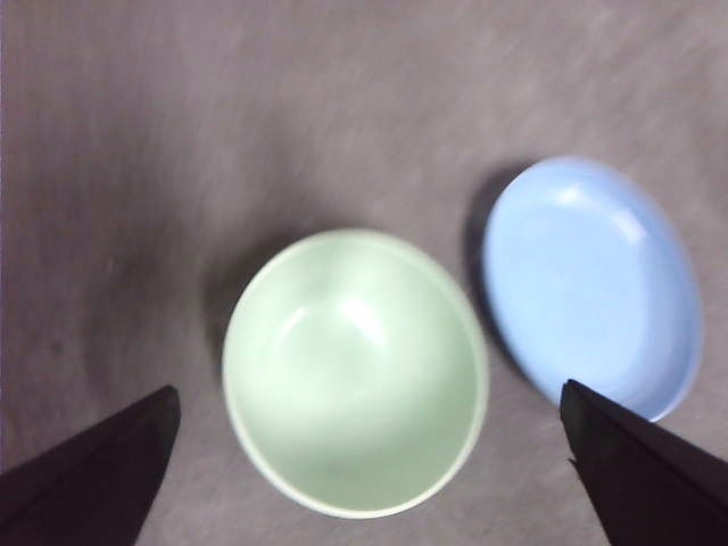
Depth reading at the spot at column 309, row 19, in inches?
14.7 in

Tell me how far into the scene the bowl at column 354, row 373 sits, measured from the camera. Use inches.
12.0 in

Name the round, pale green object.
It is a bowl.

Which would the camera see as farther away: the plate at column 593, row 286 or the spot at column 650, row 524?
the plate at column 593, row 286

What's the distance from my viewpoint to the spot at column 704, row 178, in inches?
20.3 in

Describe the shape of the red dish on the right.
The dish on the right is blue rather than red, and it is oval.

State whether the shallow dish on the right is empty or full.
The shallow dish is empty.

